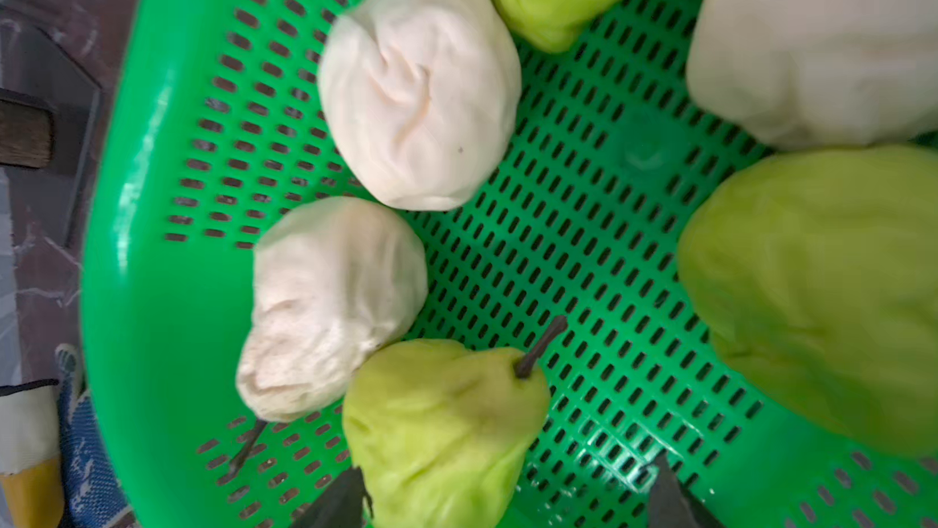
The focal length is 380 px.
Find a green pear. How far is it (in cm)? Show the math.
Position in the image: (444, 418)
Edge pixels: (345, 400), (518, 475)
Apparent span = √((518 - 345)² + (475 - 400)²) = 189 px
Actual span ≈ 6.3 cm
Depth = focal length · actual span / apparent span = 380 · 6.3 / 189 = 12.7 cm
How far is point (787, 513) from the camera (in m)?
0.120
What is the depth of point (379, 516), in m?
0.123
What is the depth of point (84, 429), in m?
0.338
